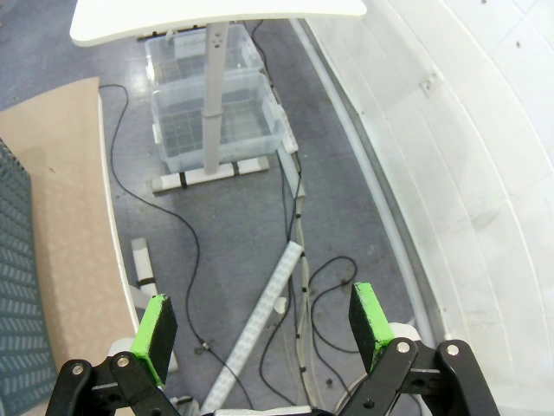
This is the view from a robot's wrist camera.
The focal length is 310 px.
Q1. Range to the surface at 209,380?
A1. 1.1 meters

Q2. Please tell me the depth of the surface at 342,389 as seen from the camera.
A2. 1.1 meters

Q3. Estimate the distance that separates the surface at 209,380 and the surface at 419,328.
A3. 0.9 meters

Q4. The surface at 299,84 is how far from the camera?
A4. 1.6 meters

